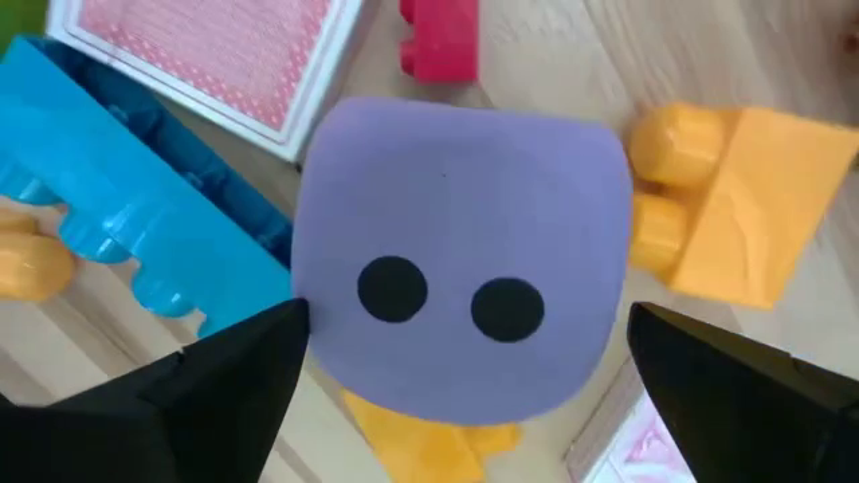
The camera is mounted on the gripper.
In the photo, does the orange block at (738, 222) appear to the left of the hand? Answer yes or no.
No.
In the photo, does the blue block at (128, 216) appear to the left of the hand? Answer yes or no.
Yes.
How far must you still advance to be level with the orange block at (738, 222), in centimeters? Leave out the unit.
3.9
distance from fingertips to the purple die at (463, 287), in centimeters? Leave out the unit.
1.0
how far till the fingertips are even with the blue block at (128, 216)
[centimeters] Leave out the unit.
5.1
